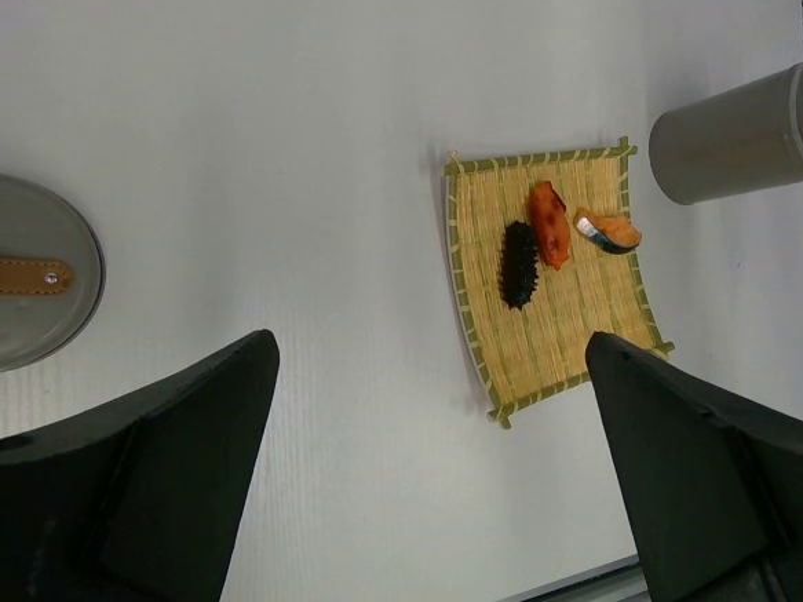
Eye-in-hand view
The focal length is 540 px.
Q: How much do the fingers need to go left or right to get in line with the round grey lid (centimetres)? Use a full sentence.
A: To line the gripper up with the round grey lid, it needs to move 22.0 cm to the left.
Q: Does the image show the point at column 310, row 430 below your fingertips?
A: Yes.
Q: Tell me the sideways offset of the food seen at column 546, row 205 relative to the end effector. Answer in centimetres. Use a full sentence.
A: To line the gripper up with the food seen at column 546, row 205, it needs to move 8.9 cm to the right.
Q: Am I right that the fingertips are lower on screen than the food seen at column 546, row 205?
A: Yes.
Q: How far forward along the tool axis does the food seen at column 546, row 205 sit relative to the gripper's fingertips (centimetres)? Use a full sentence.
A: Only counting the approach direction, the food seen at column 546, row 205 is forward of the fingertip plane by 26.4 cm.
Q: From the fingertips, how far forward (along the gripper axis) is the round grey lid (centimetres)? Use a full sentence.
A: The gripper's remaining advance to be level with the round grey lid is 12.6 cm.
